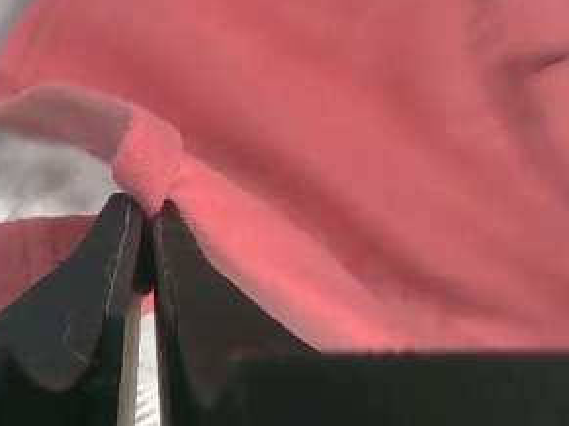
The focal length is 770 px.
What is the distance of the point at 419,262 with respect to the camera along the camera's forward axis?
0.353 meters

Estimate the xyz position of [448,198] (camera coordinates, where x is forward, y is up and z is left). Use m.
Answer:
(0.370, 0.008, -0.074)

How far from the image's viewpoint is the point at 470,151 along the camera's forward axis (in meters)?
0.387

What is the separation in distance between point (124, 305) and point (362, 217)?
24.8 centimetres

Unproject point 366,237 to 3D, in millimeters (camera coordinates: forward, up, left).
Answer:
(338, -10, -33)

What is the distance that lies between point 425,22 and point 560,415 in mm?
352

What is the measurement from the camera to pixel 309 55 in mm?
341

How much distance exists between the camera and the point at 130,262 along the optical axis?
0.360 ft

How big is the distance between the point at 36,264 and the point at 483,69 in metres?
0.288

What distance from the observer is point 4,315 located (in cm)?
8.6

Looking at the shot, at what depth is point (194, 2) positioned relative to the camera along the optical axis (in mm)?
306

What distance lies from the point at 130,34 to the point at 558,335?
0.819 feet

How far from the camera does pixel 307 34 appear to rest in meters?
0.342

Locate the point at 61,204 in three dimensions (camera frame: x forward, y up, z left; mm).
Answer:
(324, 3, 96)

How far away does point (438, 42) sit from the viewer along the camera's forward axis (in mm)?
374

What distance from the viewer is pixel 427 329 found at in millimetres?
357

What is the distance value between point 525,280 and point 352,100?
0.119m
